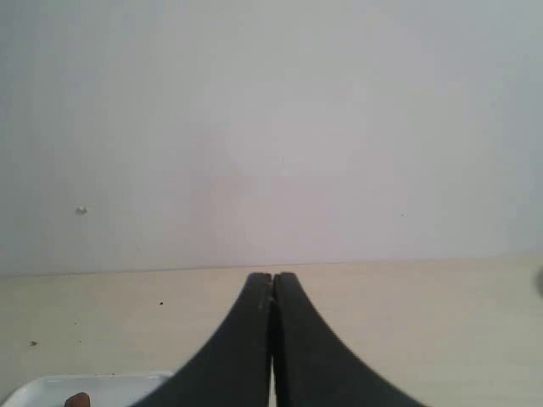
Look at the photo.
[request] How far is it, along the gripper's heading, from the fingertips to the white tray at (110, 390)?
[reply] 0.257 metres
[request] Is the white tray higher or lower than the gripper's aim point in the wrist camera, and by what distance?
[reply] down: 0.296 metres
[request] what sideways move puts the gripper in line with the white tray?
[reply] left: 0.173 metres
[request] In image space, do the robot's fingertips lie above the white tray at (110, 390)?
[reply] yes
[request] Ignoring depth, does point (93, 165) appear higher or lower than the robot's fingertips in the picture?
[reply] higher
